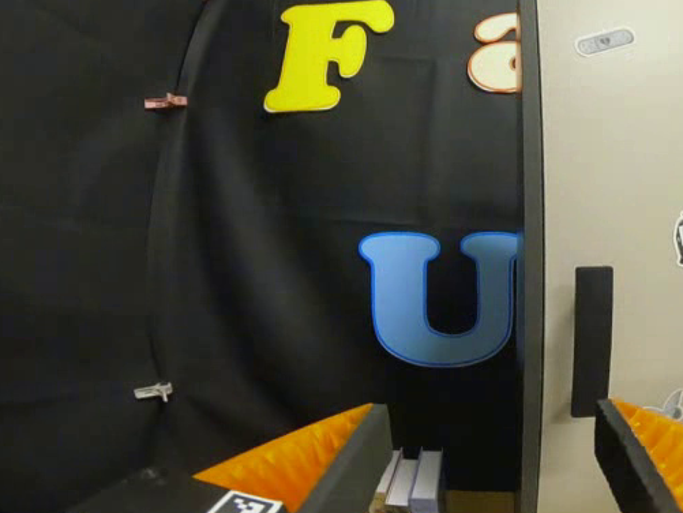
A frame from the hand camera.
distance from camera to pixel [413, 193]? 84.1 cm
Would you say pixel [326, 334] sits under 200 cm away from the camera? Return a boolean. True
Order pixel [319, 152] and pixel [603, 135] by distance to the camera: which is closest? Pixel [603, 135]
